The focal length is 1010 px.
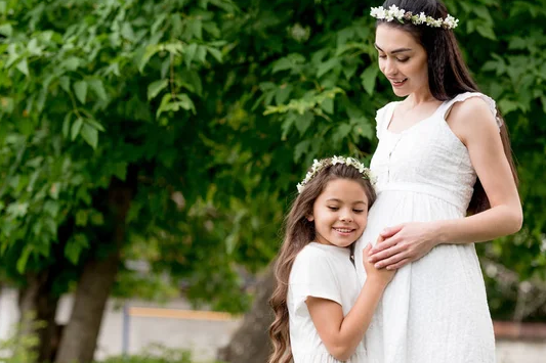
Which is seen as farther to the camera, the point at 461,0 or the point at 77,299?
the point at 77,299

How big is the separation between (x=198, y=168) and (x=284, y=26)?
915 millimetres

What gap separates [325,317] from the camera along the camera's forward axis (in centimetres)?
287

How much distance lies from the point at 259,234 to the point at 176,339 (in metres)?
14.3

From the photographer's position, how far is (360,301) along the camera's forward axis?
2.81 meters

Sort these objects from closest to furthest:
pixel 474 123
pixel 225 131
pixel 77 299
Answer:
pixel 474 123 → pixel 225 131 → pixel 77 299

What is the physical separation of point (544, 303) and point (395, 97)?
1446 centimetres

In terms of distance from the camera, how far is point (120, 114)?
4988 millimetres

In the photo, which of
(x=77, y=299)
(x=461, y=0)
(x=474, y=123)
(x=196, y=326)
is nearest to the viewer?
(x=474, y=123)

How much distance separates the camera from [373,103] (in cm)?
471

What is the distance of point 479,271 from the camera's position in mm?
2882

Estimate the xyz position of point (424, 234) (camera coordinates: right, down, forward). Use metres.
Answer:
(0.41, 0.15, 2.76)

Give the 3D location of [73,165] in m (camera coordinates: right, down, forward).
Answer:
(-1.05, -0.09, 5.31)

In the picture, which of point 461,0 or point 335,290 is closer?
point 335,290

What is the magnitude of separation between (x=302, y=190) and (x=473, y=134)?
1.88 ft

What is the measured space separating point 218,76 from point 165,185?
0.77 meters

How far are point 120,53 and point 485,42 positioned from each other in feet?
5.93

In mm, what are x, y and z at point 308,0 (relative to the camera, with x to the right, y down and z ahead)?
(178, -900, 5016)

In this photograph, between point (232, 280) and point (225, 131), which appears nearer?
point (225, 131)

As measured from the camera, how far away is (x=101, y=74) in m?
4.89

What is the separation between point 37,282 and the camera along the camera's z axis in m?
8.22

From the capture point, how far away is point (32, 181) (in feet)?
17.6

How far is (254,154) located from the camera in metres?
5.45
